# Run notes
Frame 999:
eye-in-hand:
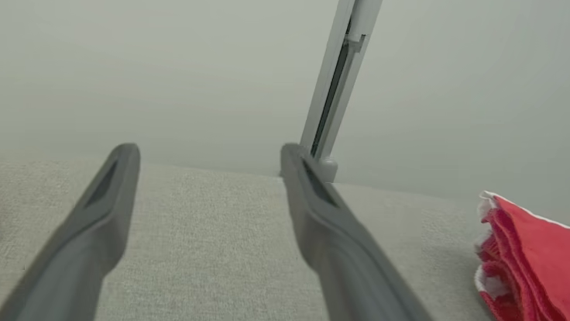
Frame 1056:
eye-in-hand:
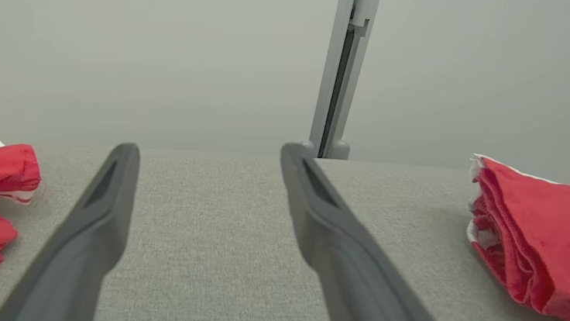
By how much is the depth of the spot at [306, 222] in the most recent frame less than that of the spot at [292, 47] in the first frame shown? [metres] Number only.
0.611
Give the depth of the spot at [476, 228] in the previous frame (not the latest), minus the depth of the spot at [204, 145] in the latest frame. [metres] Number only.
-0.340
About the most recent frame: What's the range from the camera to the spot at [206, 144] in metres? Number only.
0.794
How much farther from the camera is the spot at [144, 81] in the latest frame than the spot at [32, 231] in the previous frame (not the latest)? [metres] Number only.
0.433
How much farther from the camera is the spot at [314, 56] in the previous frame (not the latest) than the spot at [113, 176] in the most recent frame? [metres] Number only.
0.629
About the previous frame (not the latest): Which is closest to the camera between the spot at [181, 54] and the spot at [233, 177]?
spot at [233, 177]
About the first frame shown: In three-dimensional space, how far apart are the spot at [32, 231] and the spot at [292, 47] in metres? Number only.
0.540
